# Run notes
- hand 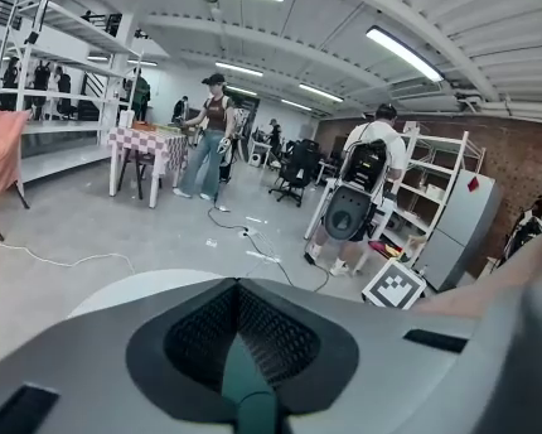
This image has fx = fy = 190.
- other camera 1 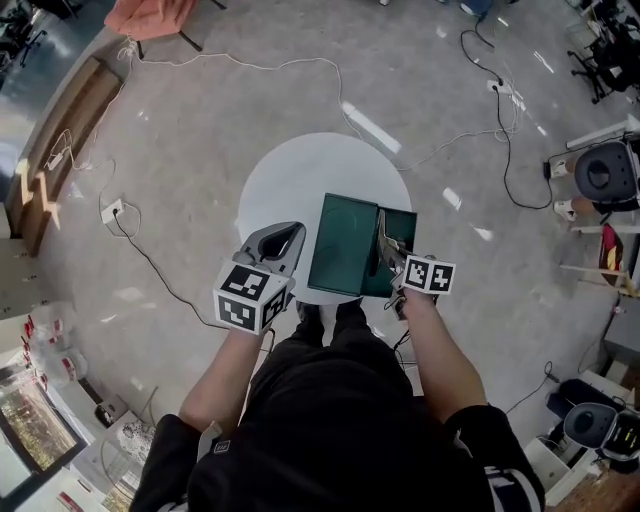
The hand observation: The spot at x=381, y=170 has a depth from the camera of 1.36 metres.
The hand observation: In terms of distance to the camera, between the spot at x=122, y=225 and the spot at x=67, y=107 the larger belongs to the spot at x=67, y=107.
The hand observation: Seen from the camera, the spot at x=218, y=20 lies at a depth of 1.97 metres.
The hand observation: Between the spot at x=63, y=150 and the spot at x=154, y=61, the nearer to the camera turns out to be the spot at x=63, y=150.
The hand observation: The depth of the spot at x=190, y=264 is 1.36 metres.
